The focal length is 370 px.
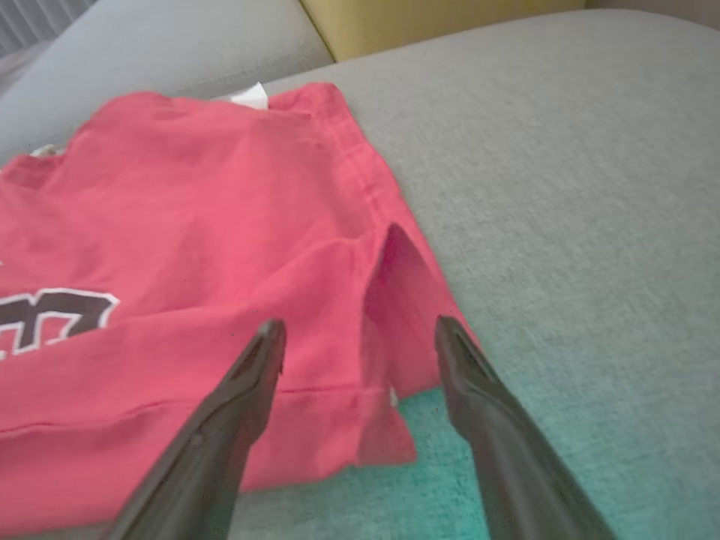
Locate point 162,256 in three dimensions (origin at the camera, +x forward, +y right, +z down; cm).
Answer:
(16.4, -8.9, -0.6)

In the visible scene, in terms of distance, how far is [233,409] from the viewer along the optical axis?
76 millimetres

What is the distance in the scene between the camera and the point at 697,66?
9.33 inches

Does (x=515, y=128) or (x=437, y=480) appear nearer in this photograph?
(x=437, y=480)

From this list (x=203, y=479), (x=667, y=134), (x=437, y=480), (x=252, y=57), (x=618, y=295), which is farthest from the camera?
(x=252, y=57)

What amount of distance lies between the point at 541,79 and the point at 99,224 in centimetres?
27.2

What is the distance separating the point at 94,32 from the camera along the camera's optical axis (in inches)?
25.84

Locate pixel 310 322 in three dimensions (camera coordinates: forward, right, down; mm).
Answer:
(126, -17, 18)

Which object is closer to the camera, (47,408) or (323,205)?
(47,408)

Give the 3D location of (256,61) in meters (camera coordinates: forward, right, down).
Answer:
(0.495, -0.134, -0.269)

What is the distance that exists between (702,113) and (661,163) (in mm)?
59

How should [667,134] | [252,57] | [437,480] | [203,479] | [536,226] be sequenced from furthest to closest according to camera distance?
[252,57], [667,134], [536,226], [437,480], [203,479]

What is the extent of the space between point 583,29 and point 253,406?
379mm

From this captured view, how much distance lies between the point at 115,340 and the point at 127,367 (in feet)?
0.04

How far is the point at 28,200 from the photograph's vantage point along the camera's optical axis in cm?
20.5

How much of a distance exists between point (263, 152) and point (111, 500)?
0.501ft

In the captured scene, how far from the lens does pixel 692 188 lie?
0.16m

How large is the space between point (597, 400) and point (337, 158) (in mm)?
160

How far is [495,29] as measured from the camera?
1.123ft

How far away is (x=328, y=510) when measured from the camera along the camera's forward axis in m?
0.10

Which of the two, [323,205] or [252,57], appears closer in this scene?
[323,205]

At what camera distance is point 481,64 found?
0.27m

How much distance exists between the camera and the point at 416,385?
12.1 cm
